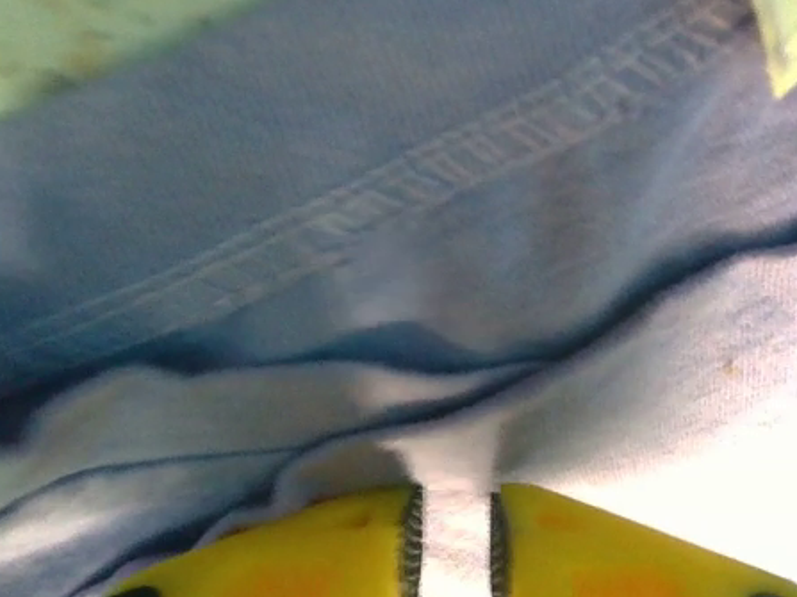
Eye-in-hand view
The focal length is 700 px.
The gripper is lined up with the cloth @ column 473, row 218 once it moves 0 centimeters right and 5 centimeters up.
